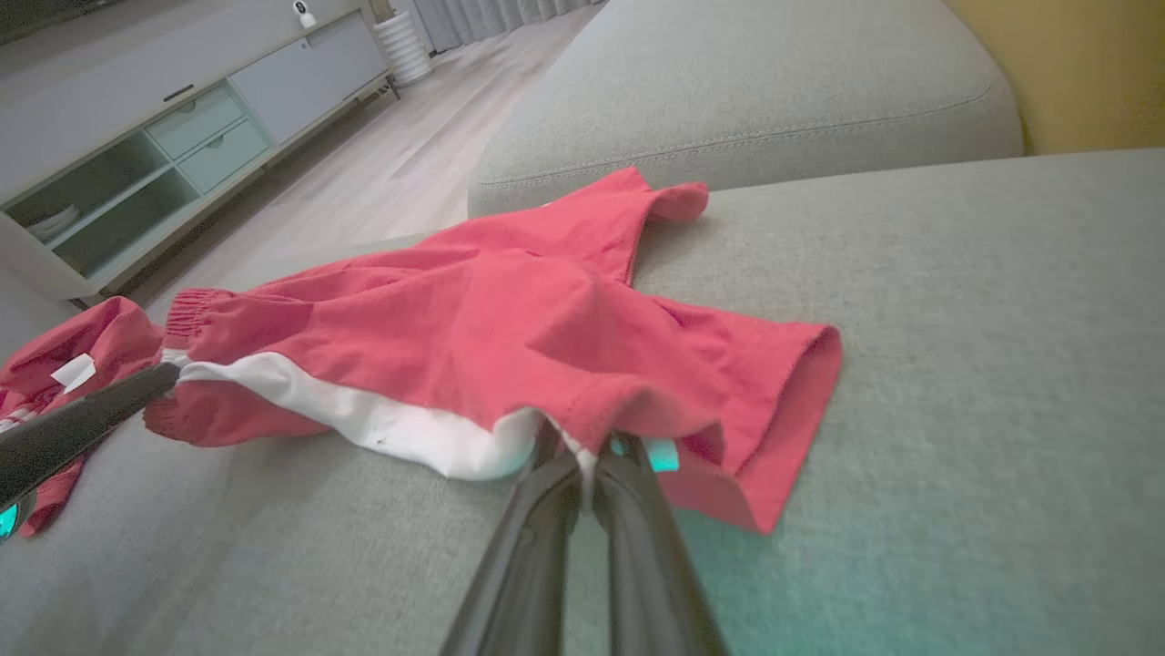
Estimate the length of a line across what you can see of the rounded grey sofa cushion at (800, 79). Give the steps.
True size ≈ 49.8 cm
Edges: (513, 111), (990, 59)
Size in pixels = √((990 - 513)² + (111 - 59)²) = 480 px
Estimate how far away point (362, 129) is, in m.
2.50
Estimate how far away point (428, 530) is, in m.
0.17
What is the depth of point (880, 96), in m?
0.36
